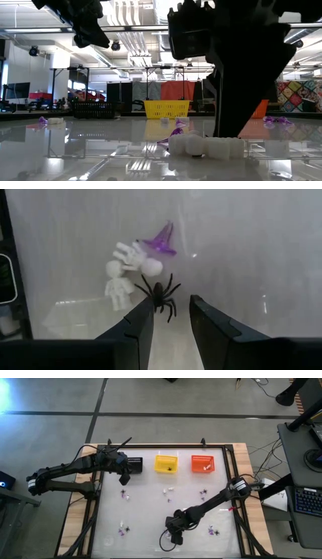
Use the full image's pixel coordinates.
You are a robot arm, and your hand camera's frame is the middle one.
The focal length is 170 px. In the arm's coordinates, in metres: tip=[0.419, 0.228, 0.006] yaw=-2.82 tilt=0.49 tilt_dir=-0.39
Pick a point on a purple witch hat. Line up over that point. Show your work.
Purple witch hat: pixel (161, 241)
Going straight down, the gripper lands at: (176, 307)
Offset right in the picture ≈ -0.010 m
Offset up in the picture ≈ 0.043 m
Picture right, in the arm's axes = (cos(yaw), sin(yaw)) = (cos(-2.82), sin(-2.82)) = (-0.949, -0.316)
Picture up, in the arm's axes = (-sin(yaw), cos(yaw)) = (0.316, -0.949)
Move = offset right × picture right + offset up × picture up = -0.010 × (-0.949, -0.316) + 0.043 × (0.316, -0.949) = (0.023, -0.038) m
Goal = tip + move = (0.419, 0.228) + (0.023, -0.038) = (0.442, 0.190) m
Length of the move = √(0.023² + (-0.038)²) = 0.044 m
Lined up before the move (within 0.02 m)? 0.044 ≥ 0.02, so no
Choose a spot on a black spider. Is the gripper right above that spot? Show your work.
Black spider: pixel (160, 295)
Going straight down, the gripper lands at: (176, 307)
Offset right in the picture ≈ -0.010 m
Offset up in the picture ≈ 0.007 m
Picture right, in the arm's axes = (cos(yaw), sin(yaw)) = (cos(-2.82), sin(-2.82)) = (-0.949, -0.316)
Picture up, in the arm's axes = (-sin(yaw), cos(yaw)) = (0.316, -0.949)
Move = offset right × picture right + offset up × picture up = -0.010 × (-0.949, -0.316) + 0.007 × (0.316, -0.949) = (0.012, -0.003) m
Goal = tip + move = (0.419, 0.228) + (0.012, -0.003) = (0.431, 0.225) m
Length of the move = √(0.012² + (-0.003)²) = 0.012 m
Lined up (within 0.02 m)? 0.012 < 0.02, so yes
